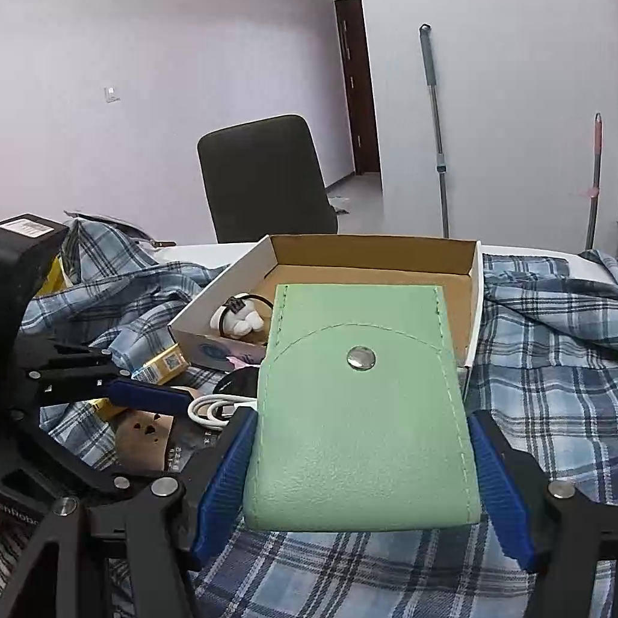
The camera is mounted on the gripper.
[request] If the arm reached for the image centre instead of the plaid cloth at (602, 379), which way would it be off from the plaid cloth at (602, 379), right or left?
[reply] Left
[request] Hit the box at (452, 265) from its right side, as seen in the image: would it move toward the picture's middle?
[reply] Yes
